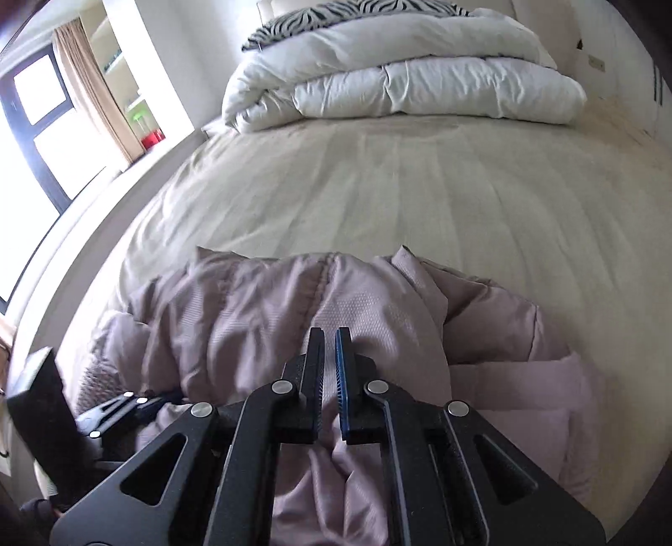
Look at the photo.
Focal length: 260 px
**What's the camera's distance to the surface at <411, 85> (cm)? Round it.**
That's 43 cm.

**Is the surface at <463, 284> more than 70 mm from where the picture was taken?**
Yes.

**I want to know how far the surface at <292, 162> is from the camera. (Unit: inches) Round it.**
Roughly 17 in from the viewpoint.

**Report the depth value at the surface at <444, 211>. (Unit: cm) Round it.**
Looks like 28 cm.

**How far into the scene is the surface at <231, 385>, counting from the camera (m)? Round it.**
Somewhere near 0.16 m.

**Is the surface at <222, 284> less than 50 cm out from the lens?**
Yes.

